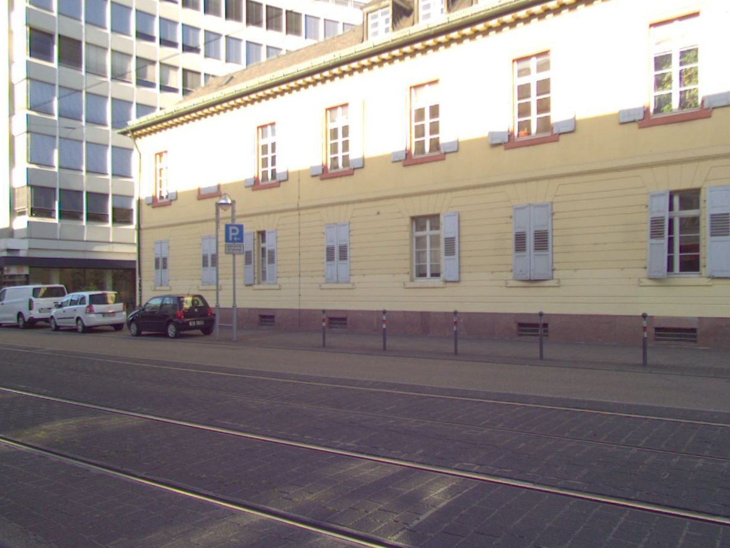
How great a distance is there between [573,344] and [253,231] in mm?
12970

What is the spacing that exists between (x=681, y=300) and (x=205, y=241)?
58.9ft

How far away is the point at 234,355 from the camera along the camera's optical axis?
50.1 feet

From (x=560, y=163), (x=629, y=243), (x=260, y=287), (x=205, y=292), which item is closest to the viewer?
(x=629, y=243)

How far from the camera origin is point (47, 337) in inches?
934

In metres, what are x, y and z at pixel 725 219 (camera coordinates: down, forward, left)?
(-1.18, 13.96, -8.10)

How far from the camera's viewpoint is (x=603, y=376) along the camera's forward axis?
1085 cm

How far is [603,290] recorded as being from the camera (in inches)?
614

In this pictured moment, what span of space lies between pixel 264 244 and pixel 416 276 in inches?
290

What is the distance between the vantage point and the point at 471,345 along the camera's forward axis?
16.1 m

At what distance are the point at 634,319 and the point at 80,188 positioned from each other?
35.5 m

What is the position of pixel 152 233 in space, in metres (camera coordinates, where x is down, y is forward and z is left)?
(-1.84, 27.85, 9.88)

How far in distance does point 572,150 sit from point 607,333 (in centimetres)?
468

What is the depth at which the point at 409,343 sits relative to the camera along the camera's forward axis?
17.2 meters

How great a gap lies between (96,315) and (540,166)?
17.3 m

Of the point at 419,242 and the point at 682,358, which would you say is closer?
the point at 682,358

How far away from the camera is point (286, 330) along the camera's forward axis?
73.5ft

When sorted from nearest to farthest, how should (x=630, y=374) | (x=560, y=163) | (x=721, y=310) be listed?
(x=630, y=374) < (x=721, y=310) < (x=560, y=163)

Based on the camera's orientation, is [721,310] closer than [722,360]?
No

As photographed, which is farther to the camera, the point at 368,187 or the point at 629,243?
the point at 368,187

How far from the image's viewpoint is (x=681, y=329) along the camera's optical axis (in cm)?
1469

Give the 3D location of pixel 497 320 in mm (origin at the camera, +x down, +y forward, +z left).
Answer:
(1266, 17280, -3736)

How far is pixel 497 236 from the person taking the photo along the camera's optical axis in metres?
17.4
